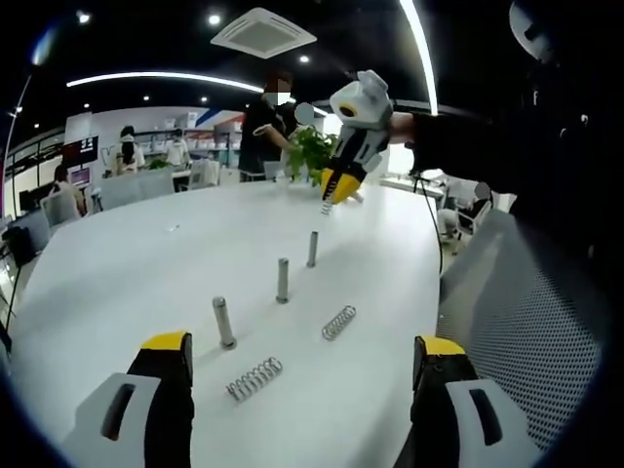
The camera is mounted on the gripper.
Next: point (385,313) or point (341,260), which is closer to the camera? Point (385,313)
How much more distant than point (331,105) is point (367,279)? Around 70 mm
What is the distance between the camera and the end pin near (223,322)? Around 162 mm
Please compare point (268,280) and point (285,294) and say which is nearer to the camera. Point (285,294)
Between point (268,280) and the end pin near (223,322), how far is it? Around 135 mm
Checking: how far is point (217,211) from my camera right now? Around 634 mm
Please give distance of point (217,211) from point (285,294). Around 502 mm
